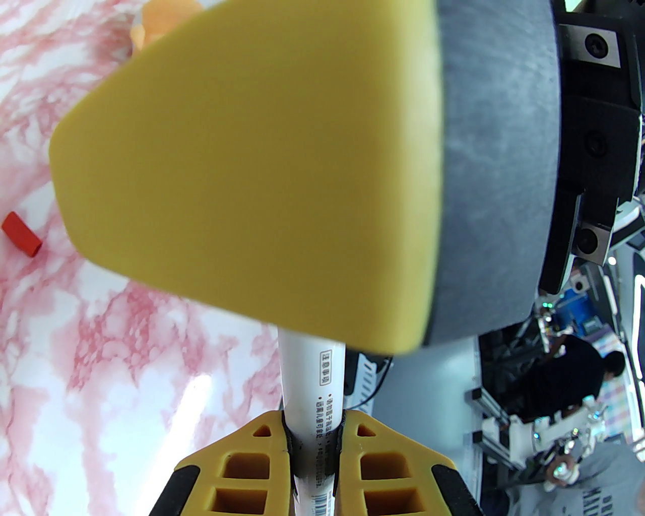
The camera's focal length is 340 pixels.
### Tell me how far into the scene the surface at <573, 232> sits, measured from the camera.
5.5 centimetres

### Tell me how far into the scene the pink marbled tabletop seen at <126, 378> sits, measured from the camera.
21.2 centimetres

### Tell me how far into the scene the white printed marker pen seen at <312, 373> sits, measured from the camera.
6.9 centimetres

